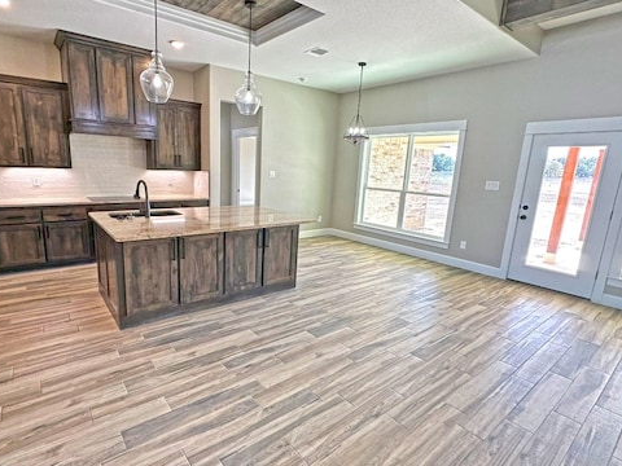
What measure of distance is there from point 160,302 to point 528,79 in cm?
498

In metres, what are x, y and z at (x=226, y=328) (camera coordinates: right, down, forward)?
(-0.76, 0.84, 2.96)

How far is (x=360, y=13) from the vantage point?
327 cm

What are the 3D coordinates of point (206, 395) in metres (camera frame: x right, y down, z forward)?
(-0.66, 1.02, 2.09)

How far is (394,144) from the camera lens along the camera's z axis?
6.21 metres

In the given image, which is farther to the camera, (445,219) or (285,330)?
(445,219)

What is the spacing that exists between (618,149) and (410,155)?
254cm

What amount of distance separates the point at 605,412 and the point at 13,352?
401cm

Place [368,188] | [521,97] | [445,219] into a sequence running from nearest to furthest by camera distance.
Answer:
1. [521,97]
2. [445,219]
3. [368,188]

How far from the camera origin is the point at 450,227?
5.52 metres

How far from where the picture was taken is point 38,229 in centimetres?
387

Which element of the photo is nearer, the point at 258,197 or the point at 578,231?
the point at 578,231

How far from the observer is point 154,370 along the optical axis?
89.5 inches

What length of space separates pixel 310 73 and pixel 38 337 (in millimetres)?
4841

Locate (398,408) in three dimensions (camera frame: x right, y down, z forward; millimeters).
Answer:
(521, 1077, 2187)

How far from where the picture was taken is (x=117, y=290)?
8.92ft

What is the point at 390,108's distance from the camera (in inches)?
236

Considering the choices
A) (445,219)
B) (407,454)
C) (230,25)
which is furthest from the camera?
(445,219)

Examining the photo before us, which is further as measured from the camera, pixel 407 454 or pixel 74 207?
pixel 74 207

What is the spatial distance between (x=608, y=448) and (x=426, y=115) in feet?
15.1

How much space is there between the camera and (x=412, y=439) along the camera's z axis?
1.95m

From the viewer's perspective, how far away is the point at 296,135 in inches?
247

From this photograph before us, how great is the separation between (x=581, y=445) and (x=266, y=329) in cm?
211
